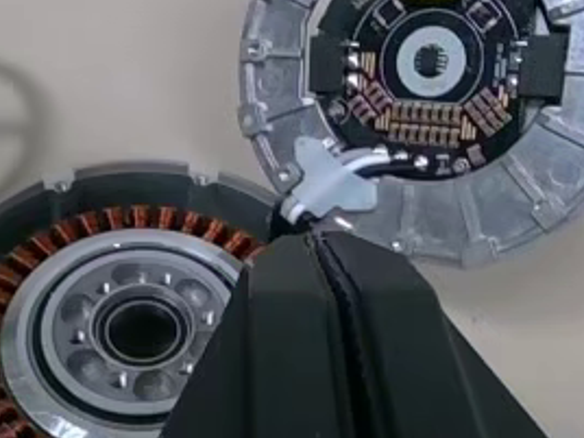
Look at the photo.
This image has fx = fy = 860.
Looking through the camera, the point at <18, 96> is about 25.6 centimeters away.
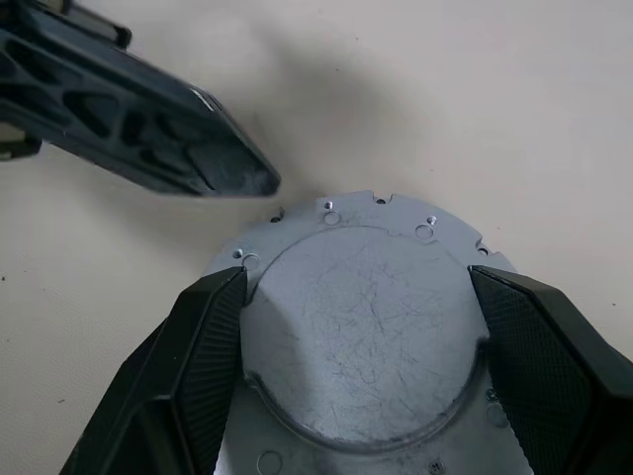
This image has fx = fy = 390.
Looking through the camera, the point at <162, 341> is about 6.5 centimeters away.
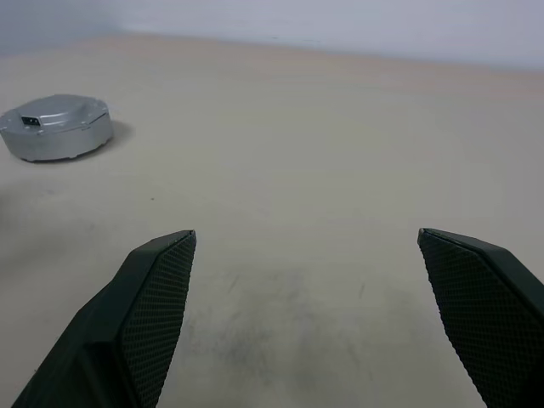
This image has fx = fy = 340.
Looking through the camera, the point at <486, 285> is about 7.2 centimeters away.
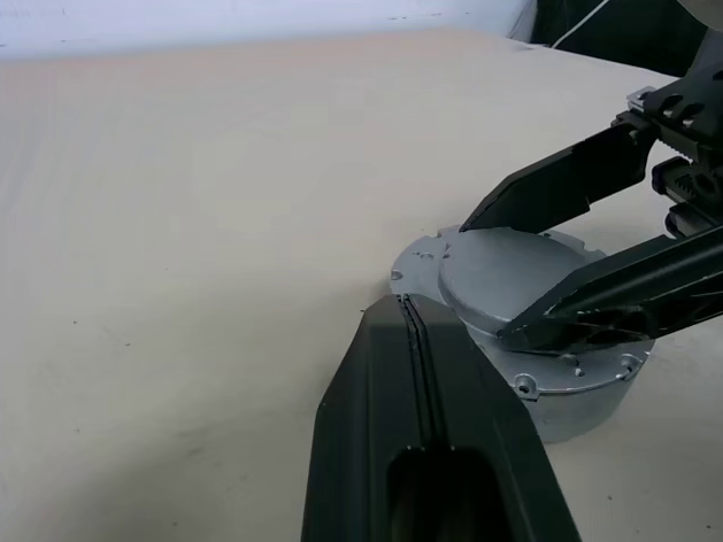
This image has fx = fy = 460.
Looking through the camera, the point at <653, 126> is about 15.9 centimeters away.
